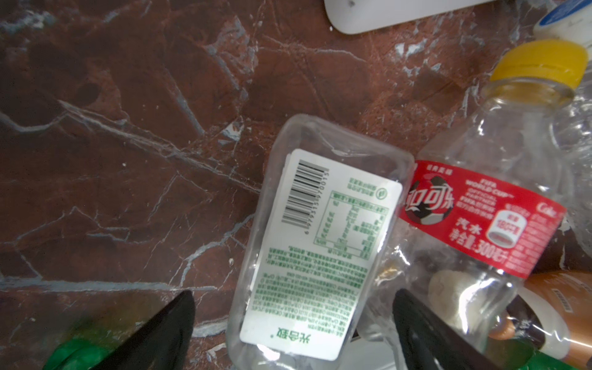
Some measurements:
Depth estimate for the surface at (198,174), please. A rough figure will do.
Roughly 13 cm
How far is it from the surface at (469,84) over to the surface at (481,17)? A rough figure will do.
Roughly 3 cm
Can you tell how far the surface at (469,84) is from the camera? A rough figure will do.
Roughly 13 cm
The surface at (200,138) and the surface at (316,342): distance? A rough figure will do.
Roughly 12 cm
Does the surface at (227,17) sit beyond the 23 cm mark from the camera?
Nope
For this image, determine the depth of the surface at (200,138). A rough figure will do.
Roughly 12 cm
